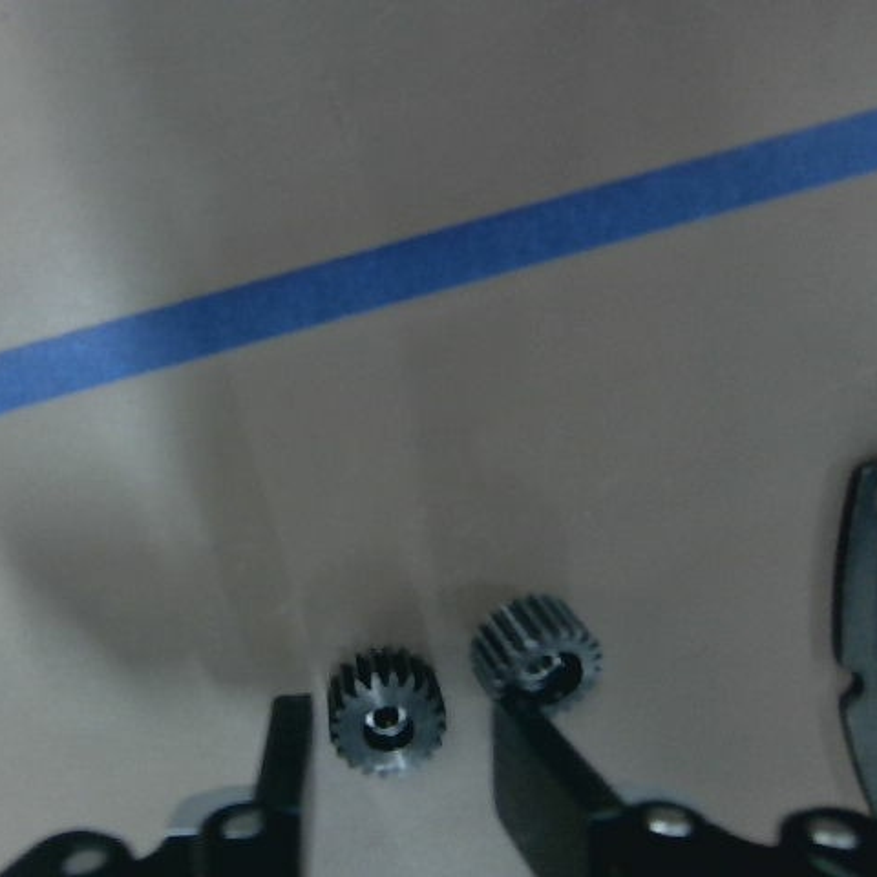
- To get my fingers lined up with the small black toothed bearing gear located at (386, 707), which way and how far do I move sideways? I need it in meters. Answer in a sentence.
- With respect to the gripper tips, the lateral displacement of the small black toothed bearing gear located at (386, 707) is 0.005 meters left.
